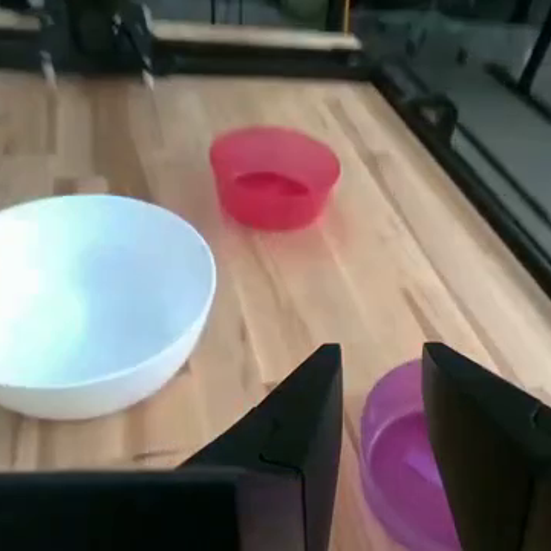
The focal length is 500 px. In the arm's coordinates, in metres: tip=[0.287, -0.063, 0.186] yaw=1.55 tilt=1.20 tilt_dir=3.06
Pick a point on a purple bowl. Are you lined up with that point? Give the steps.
Purple bowl: at (397, 446)
Spot straight below the gripper: below the image
Offset right in the image: about 0.063 m
Offset up in the image: about 0.097 m
Image right, in the arm's axes = (cos(yaw), sin(yaw)) = (cos(1.55), sin(1.55)) = (0.021, 1.000)
Image up, in the arm's axes = (-sin(yaw), cos(yaw)) = (-1.000, 0.021)
Move = offset right * image right + offset up * image up = 0.063 * (0.021, 1.000) + 0.097 * (-1.000, 0.021) = (-0.096, 0.065) m
New position = tip + move = (0.287, -0.063) + (-0.096, 0.065) = (0.191, 0.002) m
Length of the move = sqrt((-0.096)^2 + 0.065^2) = 0.116 m
Lined up (within 0.02 m)? 0.116 >= 0.02, so no
